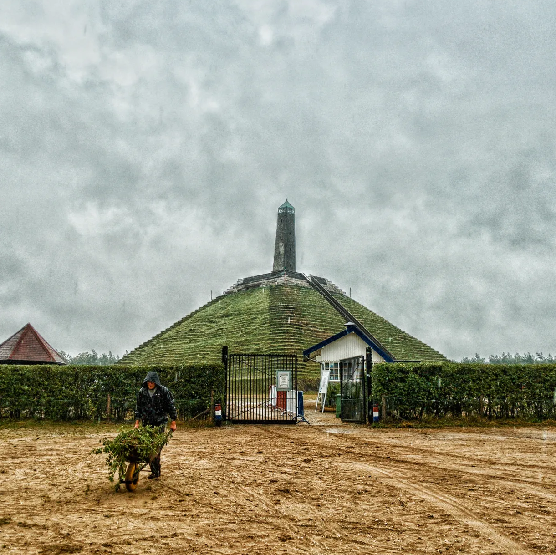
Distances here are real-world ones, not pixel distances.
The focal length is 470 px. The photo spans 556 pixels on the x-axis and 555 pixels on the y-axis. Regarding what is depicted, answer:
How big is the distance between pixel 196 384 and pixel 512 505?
1121cm

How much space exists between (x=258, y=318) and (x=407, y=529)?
5005 cm

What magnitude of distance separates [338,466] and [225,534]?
14.2ft

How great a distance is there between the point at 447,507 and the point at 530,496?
61.3 inches

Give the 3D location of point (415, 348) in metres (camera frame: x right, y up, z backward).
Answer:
(15.88, -8.35, -54.98)

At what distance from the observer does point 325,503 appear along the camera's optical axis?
6527mm

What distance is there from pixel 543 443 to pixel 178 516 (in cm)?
1027

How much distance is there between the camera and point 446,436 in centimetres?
1346

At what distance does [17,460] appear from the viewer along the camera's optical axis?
959 cm

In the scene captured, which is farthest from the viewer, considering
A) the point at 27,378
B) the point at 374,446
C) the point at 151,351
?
the point at 151,351

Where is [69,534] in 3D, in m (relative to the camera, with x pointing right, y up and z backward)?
(-2.31, -2.85, -5.23)

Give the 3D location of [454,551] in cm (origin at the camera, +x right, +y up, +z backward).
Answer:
(181, -281, -485)

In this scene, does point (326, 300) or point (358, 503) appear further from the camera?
point (326, 300)

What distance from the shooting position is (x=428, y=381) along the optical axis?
1635 cm

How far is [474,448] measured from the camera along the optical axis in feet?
37.2

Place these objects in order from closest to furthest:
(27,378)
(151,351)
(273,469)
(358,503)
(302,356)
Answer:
(358,503), (273,469), (27,378), (302,356), (151,351)

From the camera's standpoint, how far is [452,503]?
6.51 m

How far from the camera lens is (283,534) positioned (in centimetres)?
531

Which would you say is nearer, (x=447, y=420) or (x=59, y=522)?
(x=59, y=522)

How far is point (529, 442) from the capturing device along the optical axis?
1227 cm

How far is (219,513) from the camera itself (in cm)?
604

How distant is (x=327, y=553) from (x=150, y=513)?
2.44 meters

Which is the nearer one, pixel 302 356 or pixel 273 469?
pixel 273 469
